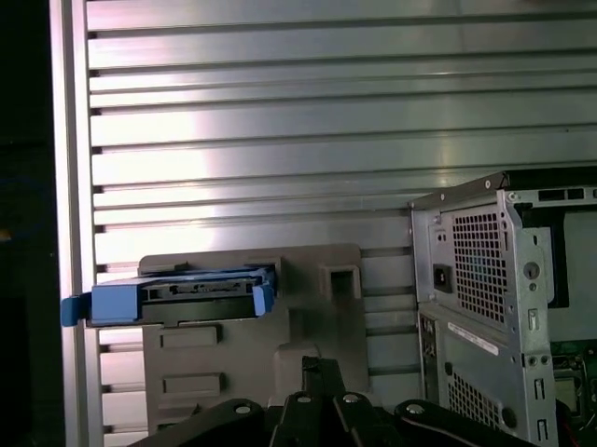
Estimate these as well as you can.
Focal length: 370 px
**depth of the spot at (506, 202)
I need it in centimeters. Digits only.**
20.8

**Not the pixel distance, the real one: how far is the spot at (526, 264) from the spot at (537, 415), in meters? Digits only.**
0.082

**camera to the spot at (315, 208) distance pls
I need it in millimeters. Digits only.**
373

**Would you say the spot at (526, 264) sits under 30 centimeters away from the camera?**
Yes.

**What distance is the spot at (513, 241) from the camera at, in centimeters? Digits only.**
20.2

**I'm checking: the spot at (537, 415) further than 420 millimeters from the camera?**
No.

